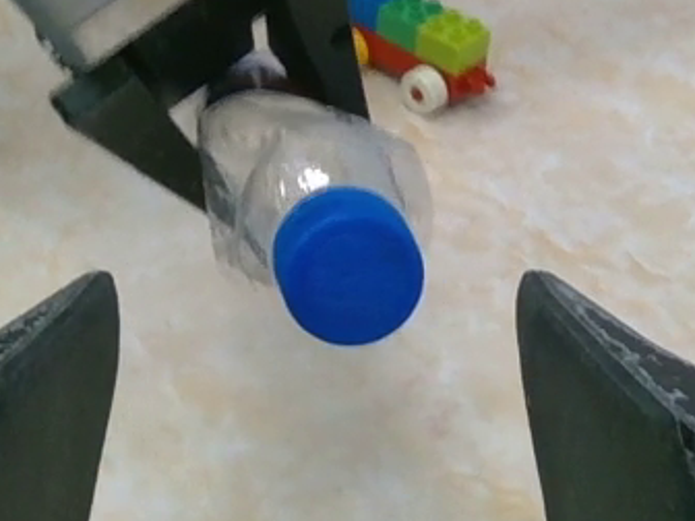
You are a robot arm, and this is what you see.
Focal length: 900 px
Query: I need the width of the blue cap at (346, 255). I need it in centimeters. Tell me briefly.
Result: To grasp the blue cap at (346, 255), the gripper must open about 2.8 centimeters.
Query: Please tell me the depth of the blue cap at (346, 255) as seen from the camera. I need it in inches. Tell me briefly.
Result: From the viewpoint of this photo, the blue cap at (346, 255) is 7.0 inches away.
